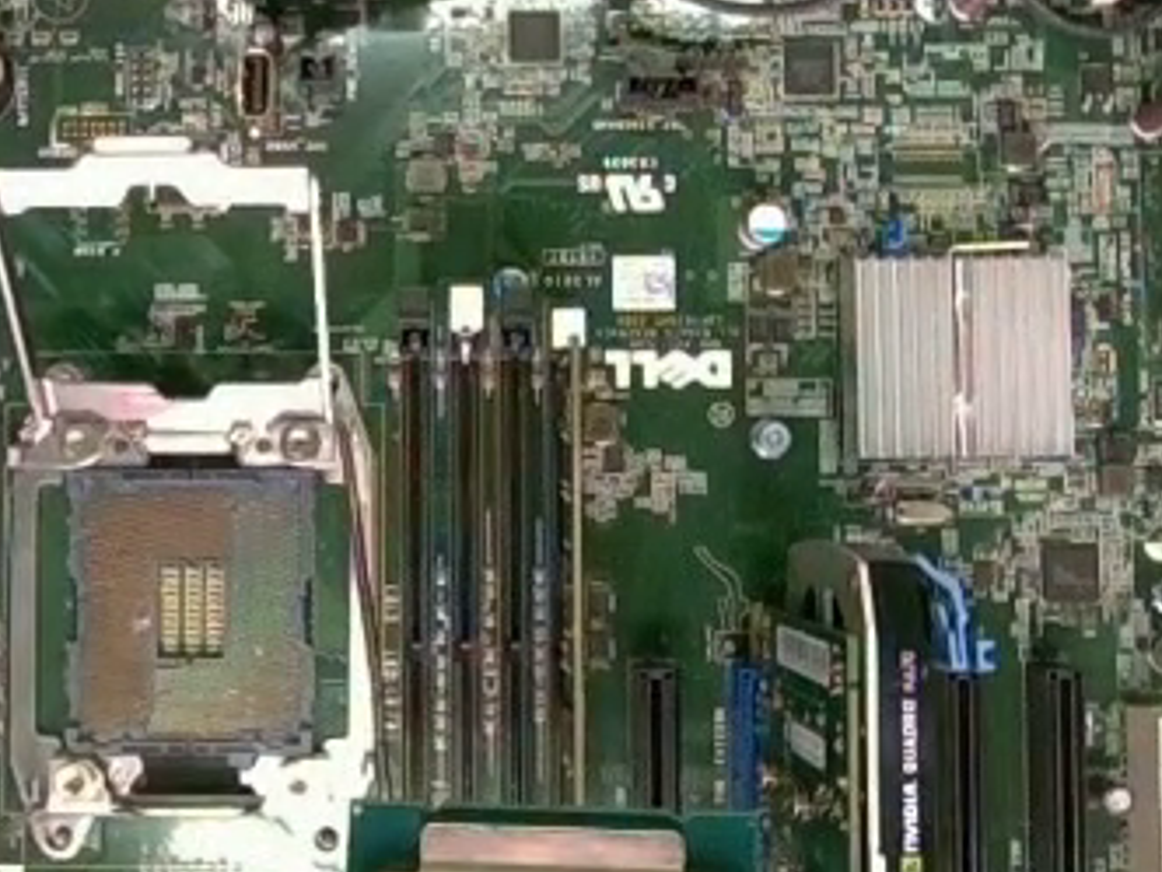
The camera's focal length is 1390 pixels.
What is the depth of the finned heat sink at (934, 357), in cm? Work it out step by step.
True size: about 4.5 cm
Endpoints: (852, 357), (1072, 357)
Apparent size = 1072 - 852 = 220 px
Depth = focal length * true size / apparent size = 1390 * 4.5 / 220 = 28.4 cm
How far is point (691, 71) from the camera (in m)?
0.294
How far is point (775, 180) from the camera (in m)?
0.292
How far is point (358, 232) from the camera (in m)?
0.294
